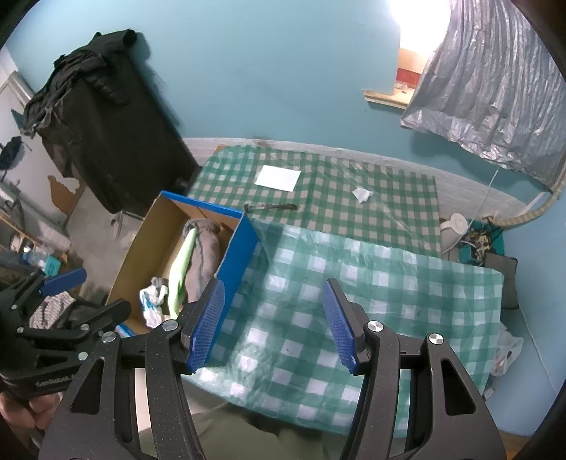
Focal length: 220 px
<question>What depth would a depth sensor at the camera report for pixel (x=208, y=279)?
A: 497 millimeters
B: 330 millimeters</question>
<answer>B: 330 millimeters</answer>
<question>Tell me: pixel (x=168, y=265) or pixel (x=201, y=76), which is nearer the camera?
A: pixel (x=168, y=265)
B: pixel (x=201, y=76)</question>
<answer>A: pixel (x=168, y=265)</answer>
<question>Can you measure pixel (x=168, y=265) to pixel (x=356, y=208)?
A: 352 millimeters
B: 1440 millimeters
C: 712 millimeters
D: 2914 millimeters</question>
<answer>C: 712 millimeters</answer>
<question>pixel (x=141, y=202) further from lens than pixel (x=356, y=208)
A: Yes
B: No</question>
<answer>A: Yes</answer>
<question>How far away from the viewer does pixel (x=264, y=221) sit?
A: 493 millimeters
B: 781 millimeters
C: 1236 millimeters</question>
<answer>A: 493 millimeters</answer>
<question>Estimate the camera's range to pixel (x=150, y=156).
A: 532 millimeters
B: 1004 millimeters</question>
<answer>B: 1004 millimeters</answer>
